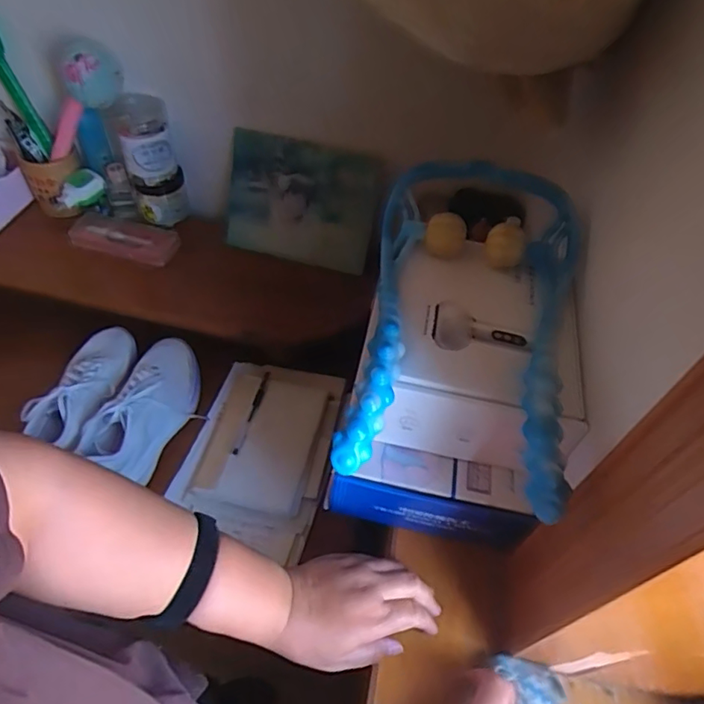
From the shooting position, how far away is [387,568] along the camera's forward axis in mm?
481

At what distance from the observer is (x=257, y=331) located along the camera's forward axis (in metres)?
0.851

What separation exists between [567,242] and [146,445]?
61.0cm

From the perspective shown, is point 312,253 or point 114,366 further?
point 312,253

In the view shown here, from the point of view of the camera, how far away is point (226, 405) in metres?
0.855

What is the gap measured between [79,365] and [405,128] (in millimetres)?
627

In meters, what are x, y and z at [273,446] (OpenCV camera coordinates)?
(-0.118, 0.140, 0.810)

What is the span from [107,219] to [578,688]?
939 mm

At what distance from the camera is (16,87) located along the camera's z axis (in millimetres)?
852

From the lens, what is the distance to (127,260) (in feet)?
3.007

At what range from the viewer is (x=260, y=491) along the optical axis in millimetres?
766

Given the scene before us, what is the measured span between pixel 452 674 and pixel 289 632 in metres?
0.159

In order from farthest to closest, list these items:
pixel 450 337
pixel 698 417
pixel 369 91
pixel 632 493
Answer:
pixel 369 91 > pixel 450 337 > pixel 632 493 > pixel 698 417

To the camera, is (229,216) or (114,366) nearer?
(114,366)

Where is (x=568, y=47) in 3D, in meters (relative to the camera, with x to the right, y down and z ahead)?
(0.163, -0.230, 0.384)

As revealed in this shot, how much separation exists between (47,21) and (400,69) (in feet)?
1.691

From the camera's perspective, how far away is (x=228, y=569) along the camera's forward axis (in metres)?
0.415

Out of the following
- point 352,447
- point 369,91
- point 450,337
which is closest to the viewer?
point 352,447

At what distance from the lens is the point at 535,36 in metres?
0.361

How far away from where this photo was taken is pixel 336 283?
0.890 meters

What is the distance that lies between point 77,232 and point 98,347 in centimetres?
22.5

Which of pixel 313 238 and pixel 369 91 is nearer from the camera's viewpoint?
pixel 369 91

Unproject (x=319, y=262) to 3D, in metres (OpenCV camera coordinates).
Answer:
(-0.057, -0.162, 0.940)
